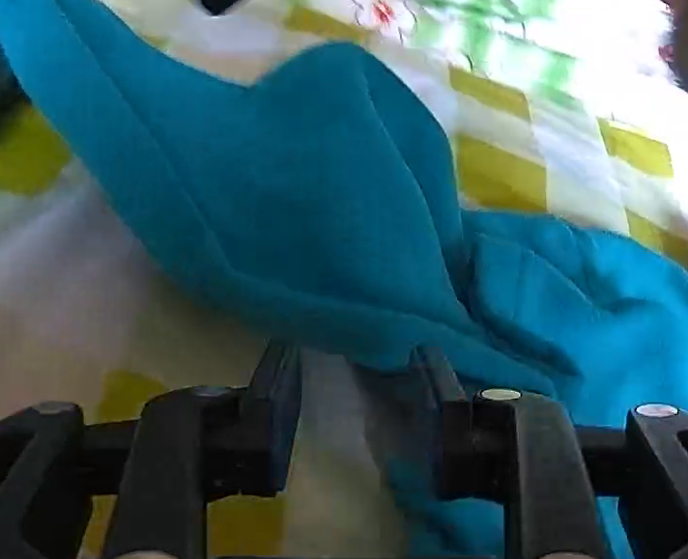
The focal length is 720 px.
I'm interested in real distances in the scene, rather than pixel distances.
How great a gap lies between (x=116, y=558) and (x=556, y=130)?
1.419ft

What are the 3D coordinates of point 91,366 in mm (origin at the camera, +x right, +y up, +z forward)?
(-70, -25, 191)

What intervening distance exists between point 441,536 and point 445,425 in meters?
0.10

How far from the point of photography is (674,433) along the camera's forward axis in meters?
0.09

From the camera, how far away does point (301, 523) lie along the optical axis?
18.5 centimetres

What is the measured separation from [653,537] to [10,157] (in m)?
0.24

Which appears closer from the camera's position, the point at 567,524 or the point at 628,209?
the point at 567,524

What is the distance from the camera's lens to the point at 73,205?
0.23 metres

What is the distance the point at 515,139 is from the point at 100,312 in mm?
288

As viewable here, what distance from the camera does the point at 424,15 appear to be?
1.638 feet

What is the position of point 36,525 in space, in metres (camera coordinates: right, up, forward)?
(-0.034, -0.029, 0.073)

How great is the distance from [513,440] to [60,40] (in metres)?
0.17

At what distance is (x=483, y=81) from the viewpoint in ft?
1.53

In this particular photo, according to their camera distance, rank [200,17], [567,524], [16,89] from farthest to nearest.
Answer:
1. [200,17]
2. [16,89]
3. [567,524]

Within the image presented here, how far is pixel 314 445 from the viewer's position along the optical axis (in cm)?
20.6

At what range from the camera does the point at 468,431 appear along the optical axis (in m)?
0.10

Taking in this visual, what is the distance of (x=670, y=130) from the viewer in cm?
50.5

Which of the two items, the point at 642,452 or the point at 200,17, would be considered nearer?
the point at 642,452

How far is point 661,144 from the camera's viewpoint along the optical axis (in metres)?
0.48

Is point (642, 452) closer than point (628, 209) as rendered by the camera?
Yes

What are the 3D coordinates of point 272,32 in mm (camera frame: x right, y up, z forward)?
(-43, 146, 409)

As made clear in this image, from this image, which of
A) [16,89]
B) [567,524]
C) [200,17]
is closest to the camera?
[567,524]
